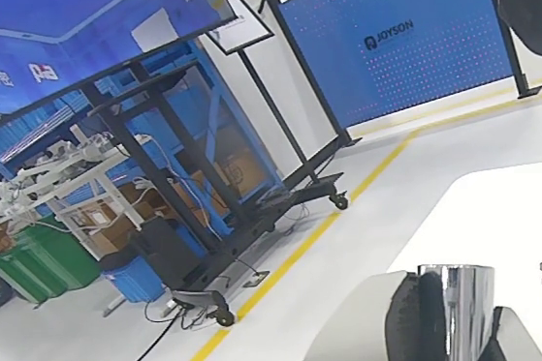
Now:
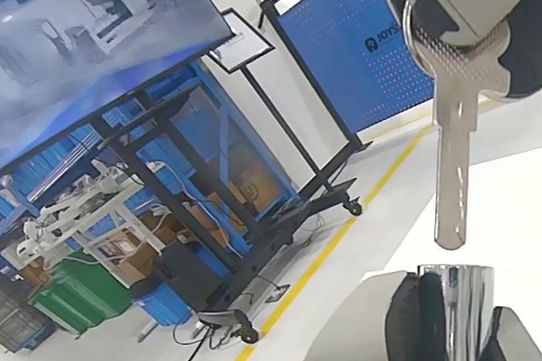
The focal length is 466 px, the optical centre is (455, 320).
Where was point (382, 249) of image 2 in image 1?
[366, 243]
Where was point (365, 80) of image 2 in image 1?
[360, 77]
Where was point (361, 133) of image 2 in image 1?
[350, 128]
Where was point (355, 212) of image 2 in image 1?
[340, 206]
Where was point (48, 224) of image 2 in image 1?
[25, 186]
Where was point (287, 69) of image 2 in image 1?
[283, 57]
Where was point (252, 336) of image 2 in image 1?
[228, 319]
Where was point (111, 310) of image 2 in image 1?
[75, 281]
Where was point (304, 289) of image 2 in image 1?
[285, 277]
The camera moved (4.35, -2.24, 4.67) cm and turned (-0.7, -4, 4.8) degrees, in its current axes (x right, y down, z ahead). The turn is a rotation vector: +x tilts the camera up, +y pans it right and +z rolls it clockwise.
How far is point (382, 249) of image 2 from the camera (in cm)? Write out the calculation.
Match in image 1: (366, 243)
Lens distortion: small
Without the rotation = (366, 243) rotated by (0.7, 4, -4.8) degrees = (393, 244)
Parallax in x = 393 - 382 = 11 px
Pixels from centre = 393 - 455 = -62 px
Depth = (focal length × move right - pixels from centre × move ahead) / parallax = (466 × 4.35 - (-62) × 4.67) / 11 = (2027.1 - (-289.54)) / 11 = 2316.64 / 11 = 210.6 cm
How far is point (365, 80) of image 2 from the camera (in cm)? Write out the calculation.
Match in image 1: (360, 77)
Lens distortion: small
Without the rotation = (360, 77) rotated by (0.7, 4, -4.8) degrees = (373, 80)
Parallax in x = 373 - 365 = 8 px, too small to triangulate
Depth ≈ 318.5 cm
